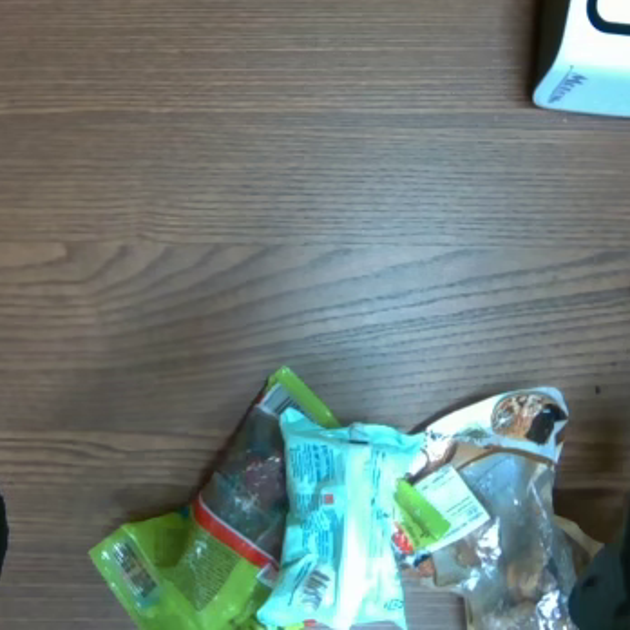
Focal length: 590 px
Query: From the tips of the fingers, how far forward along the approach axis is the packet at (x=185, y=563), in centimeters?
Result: approx. 16.5 cm
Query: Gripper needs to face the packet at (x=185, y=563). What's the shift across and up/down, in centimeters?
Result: left by 6.9 cm, down by 20.7 cm
